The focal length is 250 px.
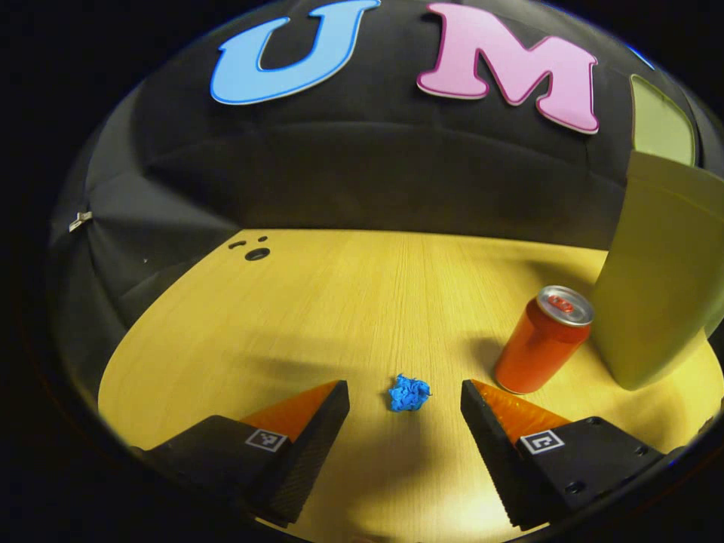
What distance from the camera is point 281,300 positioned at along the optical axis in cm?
32.3

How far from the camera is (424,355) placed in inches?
9.09

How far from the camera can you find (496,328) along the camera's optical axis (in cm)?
25.3

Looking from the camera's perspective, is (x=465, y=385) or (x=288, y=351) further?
(x=288, y=351)

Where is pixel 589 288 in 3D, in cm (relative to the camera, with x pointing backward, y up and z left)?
(-30.0, -3.2, -41.6)

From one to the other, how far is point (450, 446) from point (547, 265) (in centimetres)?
42.3

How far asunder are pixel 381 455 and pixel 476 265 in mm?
363

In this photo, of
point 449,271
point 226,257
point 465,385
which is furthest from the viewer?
point 226,257

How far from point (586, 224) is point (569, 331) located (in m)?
0.48

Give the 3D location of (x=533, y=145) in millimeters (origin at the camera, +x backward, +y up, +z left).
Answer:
(-293, 265, -287)

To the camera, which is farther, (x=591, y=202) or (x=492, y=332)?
(x=591, y=202)

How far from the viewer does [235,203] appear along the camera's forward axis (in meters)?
0.47

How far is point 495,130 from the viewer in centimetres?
29.7

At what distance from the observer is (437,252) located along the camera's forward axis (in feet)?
1.42

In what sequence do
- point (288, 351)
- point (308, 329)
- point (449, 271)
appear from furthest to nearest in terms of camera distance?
1. point (449, 271)
2. point (308, 329)
3. point (288, 351)

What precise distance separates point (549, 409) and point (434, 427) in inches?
4.65

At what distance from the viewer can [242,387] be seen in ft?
0.66

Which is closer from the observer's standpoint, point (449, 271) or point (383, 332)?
point (383, 332)

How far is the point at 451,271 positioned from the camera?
14.64 inches

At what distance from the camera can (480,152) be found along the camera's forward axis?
33.4 cm

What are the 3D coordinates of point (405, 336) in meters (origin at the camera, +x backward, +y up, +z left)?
(-0.257, -0.083, -0.047)

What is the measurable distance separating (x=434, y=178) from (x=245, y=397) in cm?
45.5

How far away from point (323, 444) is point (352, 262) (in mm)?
336
